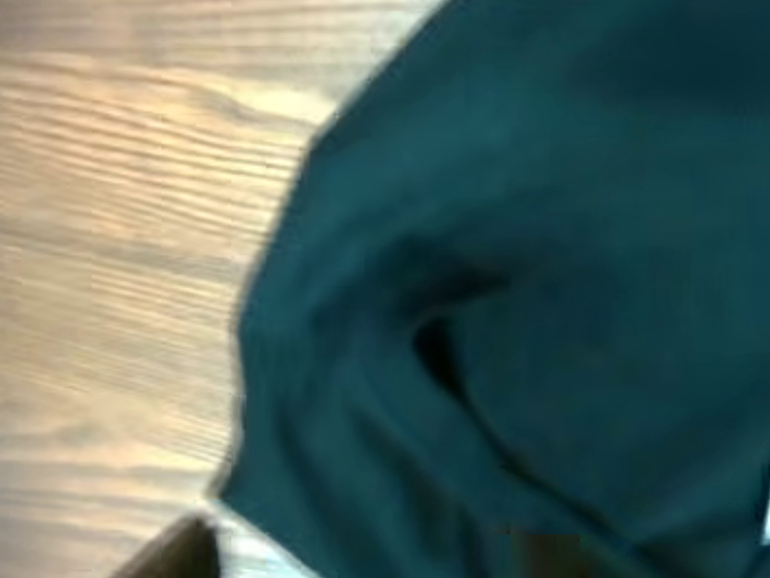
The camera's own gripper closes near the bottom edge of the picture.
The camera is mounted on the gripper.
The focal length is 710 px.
What's the lateral misalignment of the cloth at (668, 243) relative to the jaws?
[A] right by 10 cm [B] left by 10 cm
A
Measured only along the gripper's pointing direction, how far away from the fingertips is the cloth at (668, 243)?
[A] 9 cm [B] 16 cm
B
